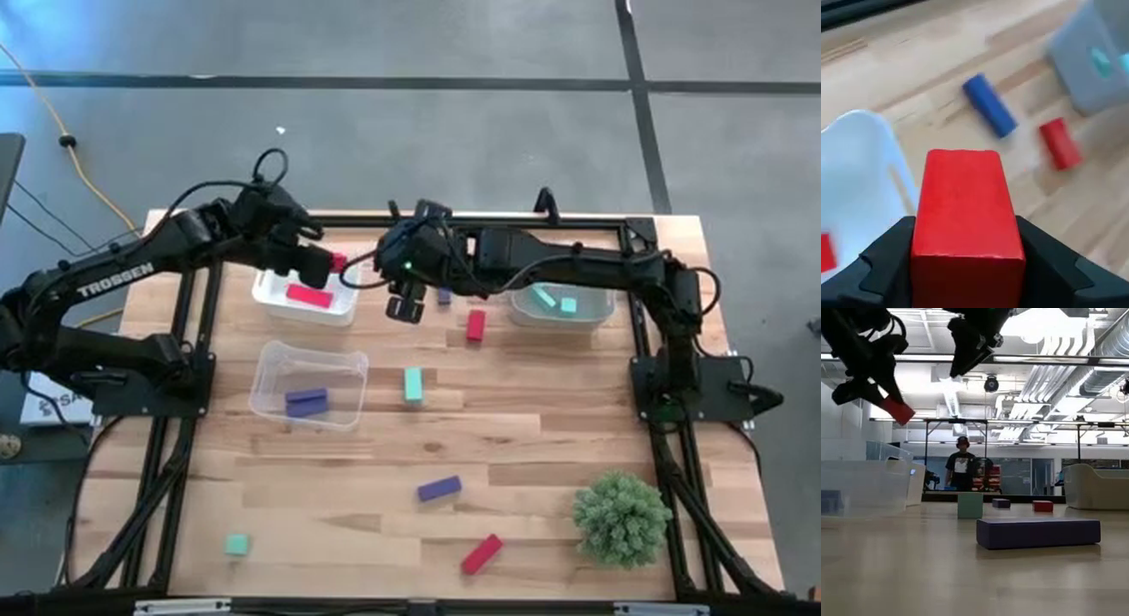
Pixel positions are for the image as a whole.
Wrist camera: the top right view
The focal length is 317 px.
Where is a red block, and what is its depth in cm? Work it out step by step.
Pixel: (963, 234)
Opposite edges: (912, 237), (1020, 241)
Apparent size = √((1020 − 912)² + (241 − 237)²) = 108 px
Actual size ≈ 2.9 cm
Depth = focal length × actual size ÷ apparent size = 317 × 2.9 ÷ 108 = 8.5 cm
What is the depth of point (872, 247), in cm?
8.0
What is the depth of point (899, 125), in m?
0.32
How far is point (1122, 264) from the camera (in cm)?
40.6
